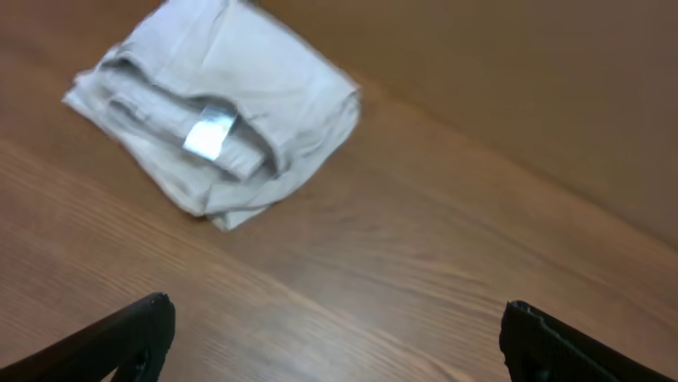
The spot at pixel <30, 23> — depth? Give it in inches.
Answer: Approx. 17.1 in.
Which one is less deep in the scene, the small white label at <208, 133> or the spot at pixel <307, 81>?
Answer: The small white label at <208, 133>.
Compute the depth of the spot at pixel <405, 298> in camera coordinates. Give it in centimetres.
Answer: Approx. 41.9 cm.
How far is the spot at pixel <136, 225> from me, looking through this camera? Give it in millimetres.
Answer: Approx. 362 mm.
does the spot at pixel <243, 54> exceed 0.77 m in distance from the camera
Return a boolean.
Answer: False
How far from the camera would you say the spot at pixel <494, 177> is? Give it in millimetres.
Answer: Approx. 570 mm.
